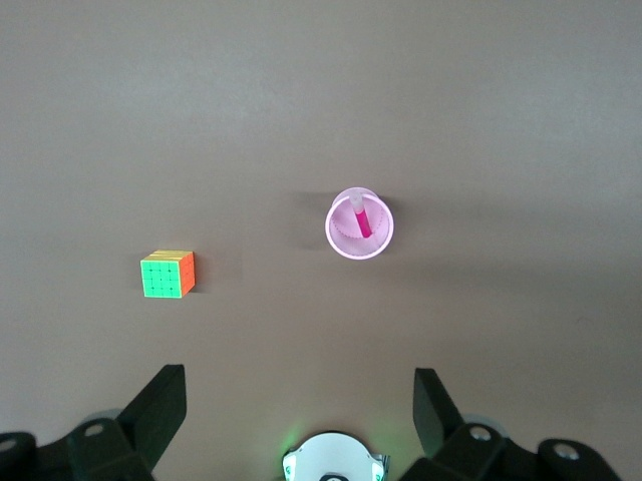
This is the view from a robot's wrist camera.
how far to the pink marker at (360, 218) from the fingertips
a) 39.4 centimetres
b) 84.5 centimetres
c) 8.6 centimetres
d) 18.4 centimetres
a) 39.4 centimetres
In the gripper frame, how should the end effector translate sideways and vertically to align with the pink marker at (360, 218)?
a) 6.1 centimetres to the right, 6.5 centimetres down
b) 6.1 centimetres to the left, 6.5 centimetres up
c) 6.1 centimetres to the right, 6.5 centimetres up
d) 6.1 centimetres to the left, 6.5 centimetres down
c) 6.1 centimetres to the right, 6.5 centimetres up
